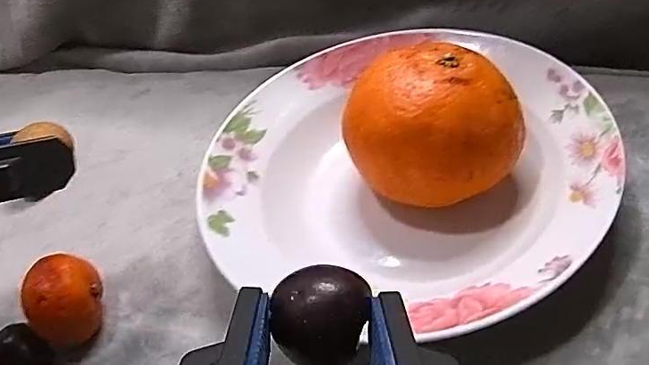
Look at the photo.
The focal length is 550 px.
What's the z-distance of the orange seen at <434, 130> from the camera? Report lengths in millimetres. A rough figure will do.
192

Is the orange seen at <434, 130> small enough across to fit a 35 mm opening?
nope

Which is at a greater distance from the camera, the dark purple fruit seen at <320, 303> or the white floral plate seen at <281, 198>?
white floral plate

